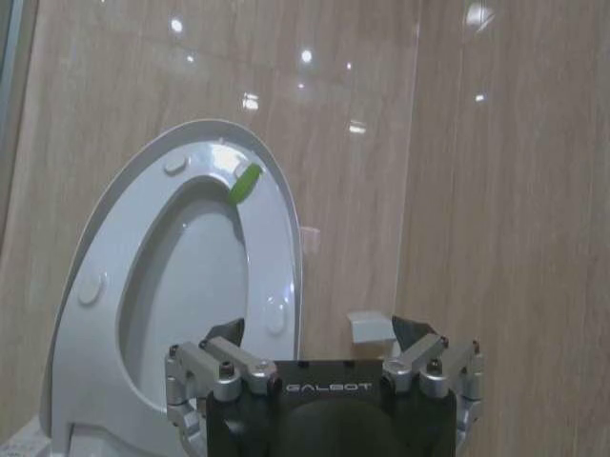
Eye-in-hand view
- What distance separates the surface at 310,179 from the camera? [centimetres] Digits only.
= 83.6
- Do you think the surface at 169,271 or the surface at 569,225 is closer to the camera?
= surface at 569,225
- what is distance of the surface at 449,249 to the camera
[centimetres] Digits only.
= 64.3
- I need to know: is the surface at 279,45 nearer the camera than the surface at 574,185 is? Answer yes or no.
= No
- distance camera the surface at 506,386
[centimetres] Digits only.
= 43.9
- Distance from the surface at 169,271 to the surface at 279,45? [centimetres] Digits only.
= 57.9
